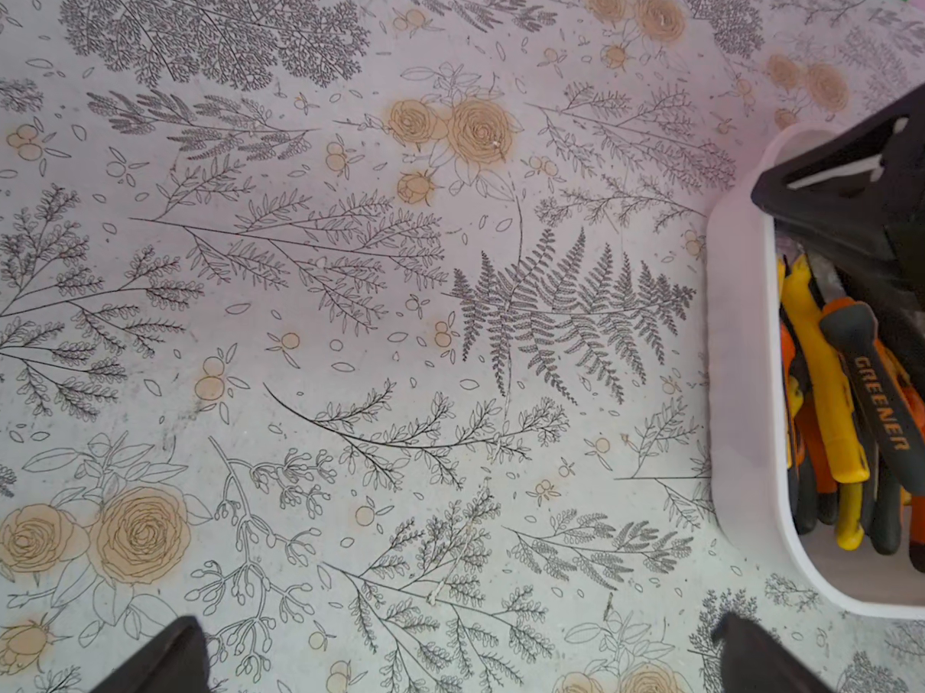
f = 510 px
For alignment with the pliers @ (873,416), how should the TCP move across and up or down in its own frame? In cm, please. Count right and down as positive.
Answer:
+20.2, +6.0
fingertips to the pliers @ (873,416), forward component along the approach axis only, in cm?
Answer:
15.5
